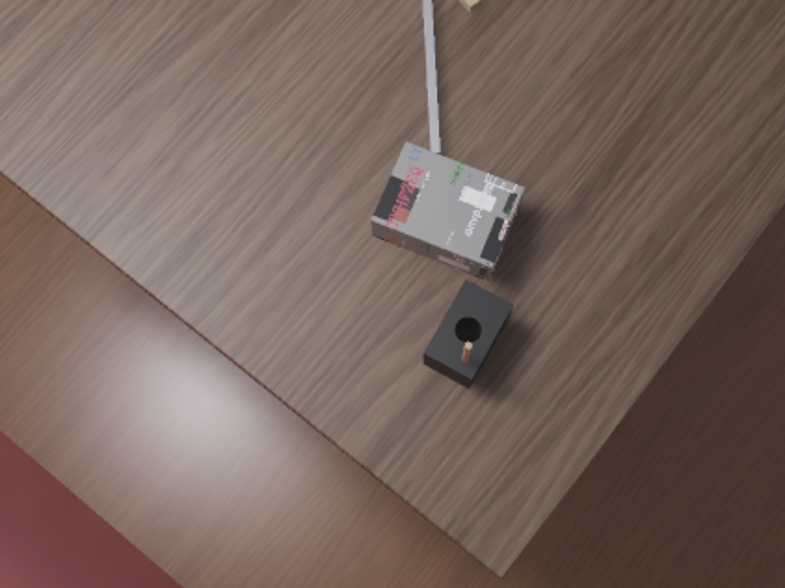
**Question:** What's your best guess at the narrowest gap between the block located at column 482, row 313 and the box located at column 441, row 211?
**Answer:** 2.3 centimetres.

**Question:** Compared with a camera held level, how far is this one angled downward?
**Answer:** 74°.

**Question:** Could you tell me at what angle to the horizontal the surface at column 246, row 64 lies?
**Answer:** 0°.

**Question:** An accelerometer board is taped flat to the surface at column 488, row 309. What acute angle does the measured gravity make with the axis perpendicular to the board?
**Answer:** 0°.

